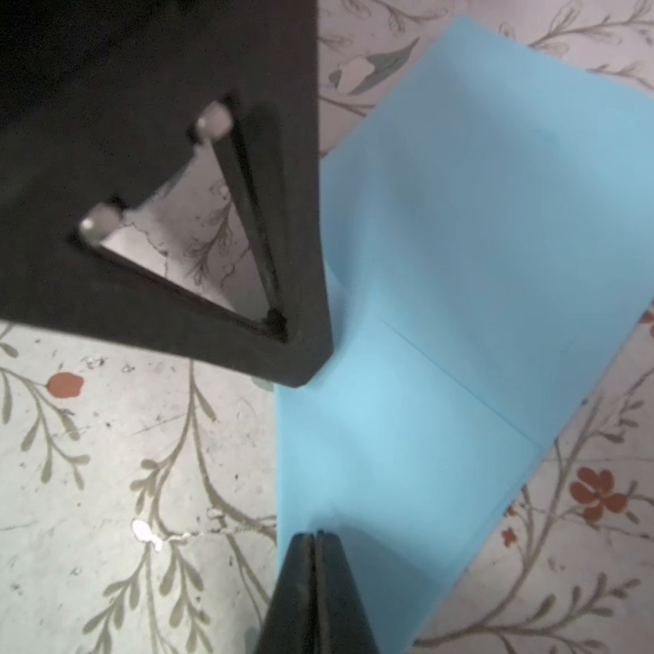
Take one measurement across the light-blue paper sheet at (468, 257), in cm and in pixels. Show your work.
True span ≈ 16.8 cm
Edges: (277, 531), (596, 76)
Apparent span = √((596 - 277)² + (531 - 76)²) = 556 px
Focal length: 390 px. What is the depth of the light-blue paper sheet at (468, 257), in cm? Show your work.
Distance from the camera = focal length × true span / apparent span = 390 × 16.8 / 556 = 11.8 cm
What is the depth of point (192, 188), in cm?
12.9
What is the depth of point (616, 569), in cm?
9.4
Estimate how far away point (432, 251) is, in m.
0.117
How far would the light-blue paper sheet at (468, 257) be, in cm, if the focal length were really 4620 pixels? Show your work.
Distance from the camera = focal length × true span / apparent span = 4620 × 16.8 / 556 = 139.6 cm
